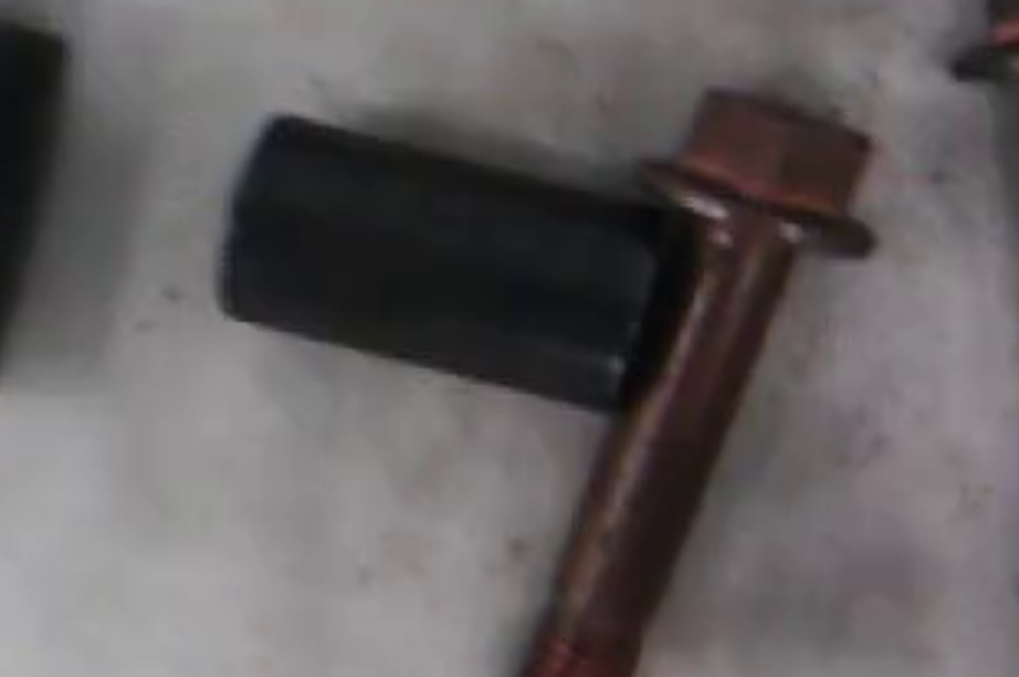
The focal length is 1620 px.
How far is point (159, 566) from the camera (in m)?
0.15
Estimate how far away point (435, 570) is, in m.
0.15
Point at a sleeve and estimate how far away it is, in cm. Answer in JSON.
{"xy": [455, 261], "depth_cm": 12.7}
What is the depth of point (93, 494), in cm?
14.8
